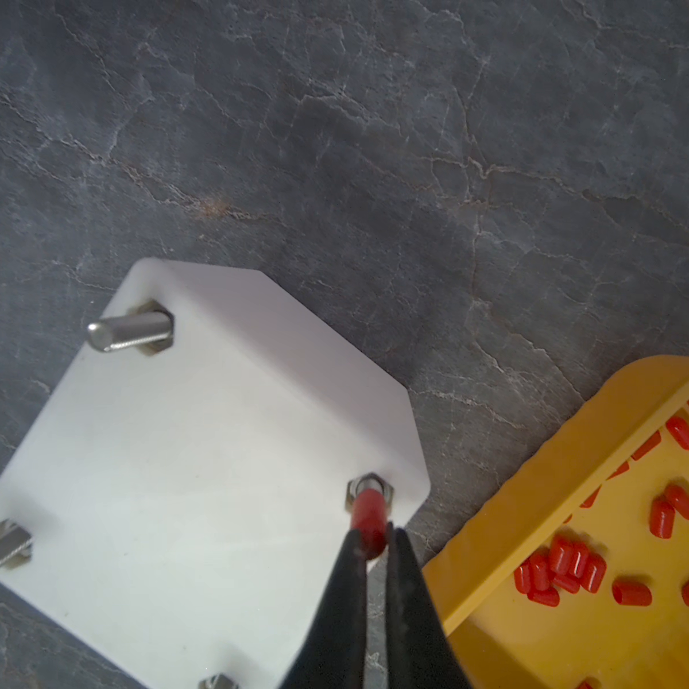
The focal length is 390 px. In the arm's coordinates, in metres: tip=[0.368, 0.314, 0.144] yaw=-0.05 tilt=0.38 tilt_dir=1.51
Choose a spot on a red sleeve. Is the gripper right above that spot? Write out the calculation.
Red sleeve: at (366, 514)
Going straight down, the gripper lands at: (374, 510)
Error right in the image ~ -0.002 m
Error up in the image ~ 0.007 m
Image right, in the arm's axes = (cos(yaw), sin(yaw)) = (cos(-0.05), sin(-0.05)) = (0.999, -0.050)
Image up, in the arm's axes = (-sin(yaw), cos(yaw)) = (0.050, 0.999)
Move = error right * image right + error up * image up = -0.002 * (0.999, -0.050) + 0.007 * (0.050, 0.999) = (-0.002, 0.007) m
Target = tip + move = (0.368, 0.314) + (-0.002, 0.007) = (0.366, 0.321) m
Distance to move = sqrt((-0.002)**2 + 0.007**2) = 0.007 m
Lined up (within 0.02 m)? 0.007 < 0.02, so yes
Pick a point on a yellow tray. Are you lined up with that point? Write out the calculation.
Yellow tray: at (563, 464)
Going straight down, the gripper lands at: (374, 510)
Error right in the image ~ 0.093 m
Error up in the image ~ -0.015 m (measured in the arm's xy plane; from this camera angle, the point appears above the landing spot)
Image right, in the arm's axes = (cos(yaw), sin(yaw)) = (cos(-0.05), sin(-0.05)) = (0.999, -0.050)
Image up, in the arm's axes = (-sin(yaw), cos(yaw)) = (0.050, 0.999)
Move = error right * image right + error up * image up = 0.093 * (0.999, -0.050) + (-0.015) * (0.050, 0.999) = (0.092, -0.020) m
Target = tip + move = (0.368, 0.314) + (0.092, -0.020) = (0.460, 0.294) m
Distance to move = sqrt(0.092**2 + (-0.020)**2) = 0.094 m
Lined up (within 0.02 m)? 0.094 >= 0.02, so no
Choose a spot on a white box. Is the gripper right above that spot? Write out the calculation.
White box: at (188, 478)
Going straight down, the gripper lands at: (374, 510)
Error right in the image ~ -0.056 m
Error up in the image ~ 0.008 m
Image right, in the arm's axes = (cos(yaw), sin(yaw)) = (cos(-0.05), sin(-0.05)) = (0.999, -0.050)
Image up, in the arm's axes = (-sin(yaw), cos(yaw)) = (0.050, 0.999)
Move = error right * image right + error up * image up = -0.056 * (0.999, -0.050) + 0.008 * (0.050, 0.999) = (-0.056, 0.011) m
Target = tip + move = (0.368, 0.314) + (-0.056, 0.011) = (0.312, 0.325) m
Distance to move = sqrt((-0.056)**2 + 0.011**2) = 0.057 m
Lined up (within 0.02 m)? 0.057 >= 0.02, so no
